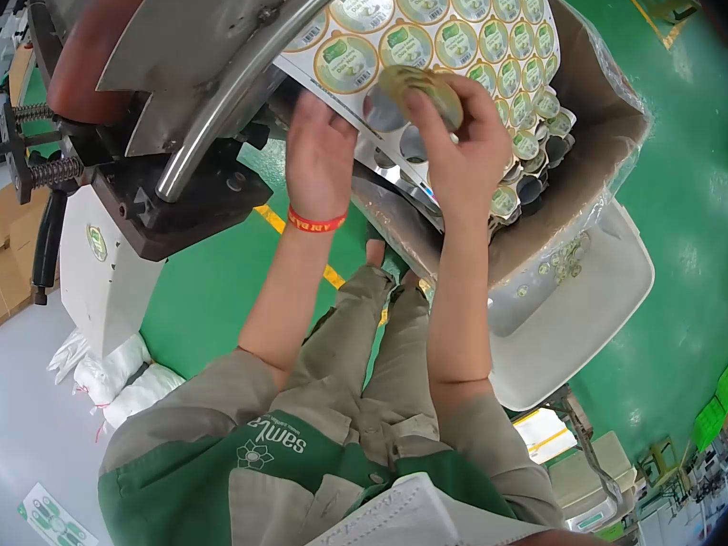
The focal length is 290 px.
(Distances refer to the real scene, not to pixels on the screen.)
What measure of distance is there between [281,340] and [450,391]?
0.226 metres

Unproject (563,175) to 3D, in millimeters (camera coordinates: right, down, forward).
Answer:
(430, -206, 494)

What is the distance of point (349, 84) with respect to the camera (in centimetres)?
21.7

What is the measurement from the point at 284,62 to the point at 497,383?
116.7 centimetres

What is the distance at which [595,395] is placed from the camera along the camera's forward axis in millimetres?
1211

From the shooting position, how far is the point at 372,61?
0.673 feet

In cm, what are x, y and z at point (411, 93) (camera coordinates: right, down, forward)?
(3.6, -12.9, 18.2)

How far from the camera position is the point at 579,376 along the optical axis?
127.3cm

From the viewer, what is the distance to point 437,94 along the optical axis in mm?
176

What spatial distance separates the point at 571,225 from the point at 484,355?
0.914 feet

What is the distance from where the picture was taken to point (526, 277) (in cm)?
111.1

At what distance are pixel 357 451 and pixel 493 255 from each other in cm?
43.1

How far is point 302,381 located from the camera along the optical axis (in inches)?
20.11

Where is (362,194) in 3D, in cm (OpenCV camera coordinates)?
(-0.2, -12.6, 45.7)

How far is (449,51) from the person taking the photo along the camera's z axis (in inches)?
8.46

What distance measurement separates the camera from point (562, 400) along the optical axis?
1097 mm
